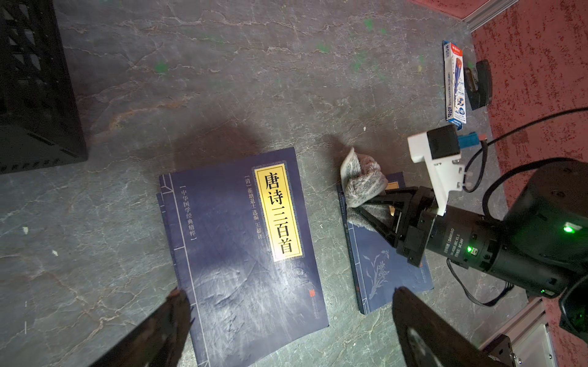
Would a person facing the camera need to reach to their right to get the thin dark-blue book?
No
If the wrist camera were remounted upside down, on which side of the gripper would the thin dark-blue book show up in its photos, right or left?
Left
